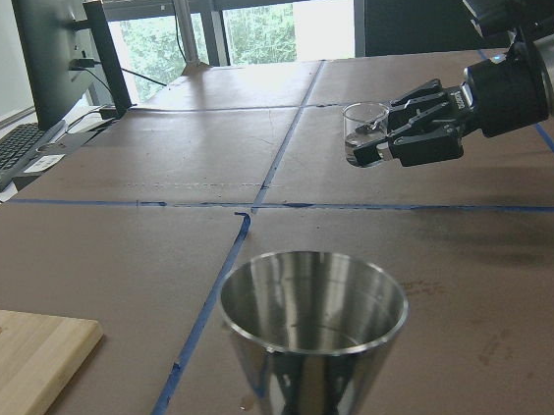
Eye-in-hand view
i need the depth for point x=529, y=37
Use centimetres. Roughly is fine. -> Roughly 39 centimetres from the viewpoint.
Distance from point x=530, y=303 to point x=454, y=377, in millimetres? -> They're about 113 millimetres apart.
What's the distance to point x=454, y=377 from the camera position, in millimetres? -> About 345 millimetres from the camera.
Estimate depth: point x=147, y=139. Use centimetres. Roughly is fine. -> Estimated at 86 centimetres.
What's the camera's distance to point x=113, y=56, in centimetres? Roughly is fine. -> Roughly 106 centimetres.
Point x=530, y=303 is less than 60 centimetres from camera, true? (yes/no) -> Yes.
